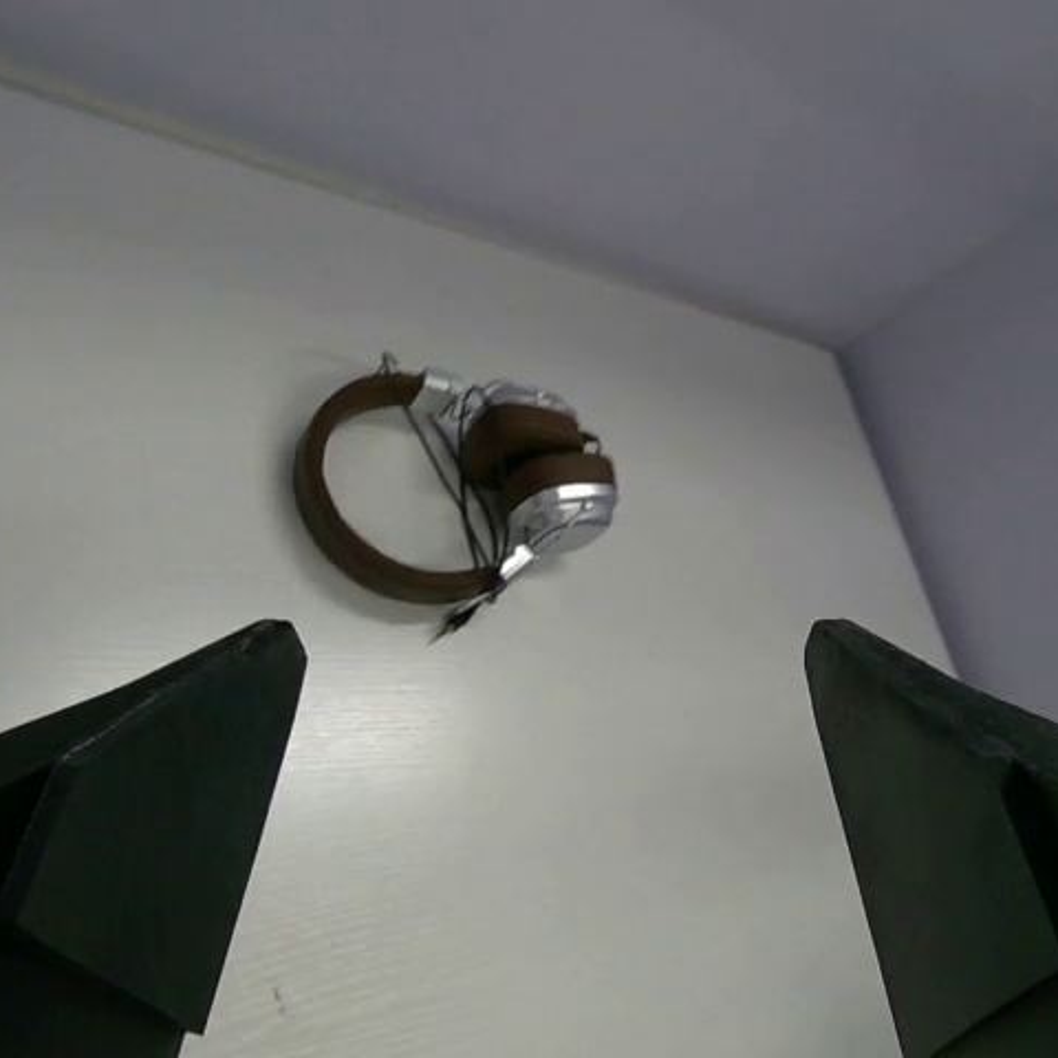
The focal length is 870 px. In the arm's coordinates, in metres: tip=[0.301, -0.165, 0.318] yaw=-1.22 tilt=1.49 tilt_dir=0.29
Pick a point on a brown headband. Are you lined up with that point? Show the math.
Brown headband: pixel (340, 541)
Spot straight below the gripper: (149, 912)
Gap right in the image ≈ 0.047 m
Gap up in the image ≈ 0.195 m
Image right, in the arm's axes = (cos(yaw), sin(yaw)) = (cos(-1.22), sin(-1.22)) = (0.344, -0.939)
Image up, in the arm's axes = (-sin(yaw), cos(yaw)) = (0.939, 0.344)
Move = gap right * image right + gap up * image up = 0.047 * (0.344, -0.939) + 0.195 * (0.939, 0.344) = (0.199, 0.023) m
Goal = tip + move = (0.301, -0.165) + (0.199, 0.023) = (0.500, -0.142) m
Length of the move = sqrt(0.199^2 + 0.023^2) = 0.200 m
Lined up (within 0.02 m)? 0.200 >= 0.02, so no
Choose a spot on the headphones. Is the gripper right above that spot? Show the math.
Headphones: pixel (541, 474)
Spot straight below the gripper: (149, 912)
Gap right in the image ≈ 0.150 m
Gap up in the image ≈ 0.257 m
Image right, in the arm's axes = (cos(yaw), sin(yaw)) = (cos(-1.22), sin(-1.22)) = (0.344, -0.939)
Image up, in the arm's axes = (-sin(yaw), cos(yaw)) = (0.939, 0.344)
Move = gap right * image right + gap up * image up = 0.150 * (0.344, -0.939) + 0.257 * (0.939, 0.344) = (0.293, -0.052) m
Goal = tip + move = (0.301, -0.165) + (0.293, -0.052) = (0.594, -0.217) m
Length of the move = sqrt(0.293^2 + (-0.052)^2) = 0.298 m
Lined up (within 0.02 m)? 0.298 >= 0.02, so no
